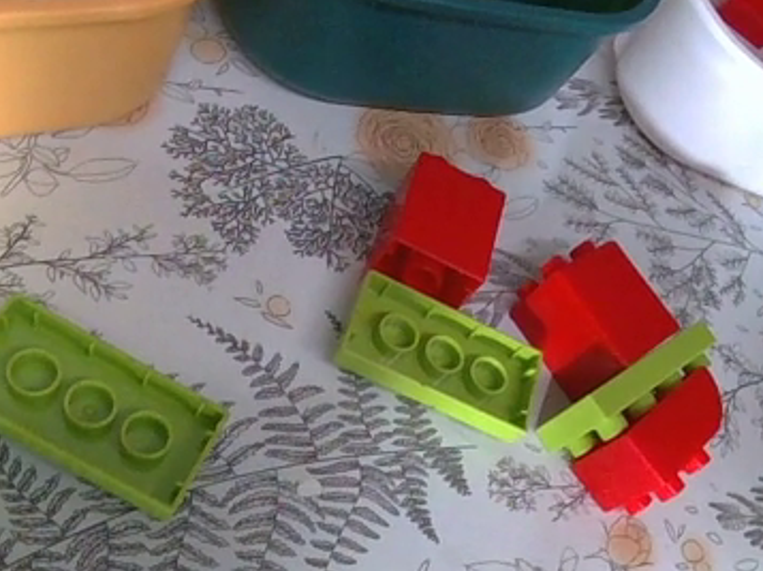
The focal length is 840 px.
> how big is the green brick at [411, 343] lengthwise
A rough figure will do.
63 mm.
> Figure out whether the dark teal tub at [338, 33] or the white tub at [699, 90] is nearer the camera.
The dark teal tub.
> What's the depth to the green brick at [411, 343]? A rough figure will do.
257 mm.
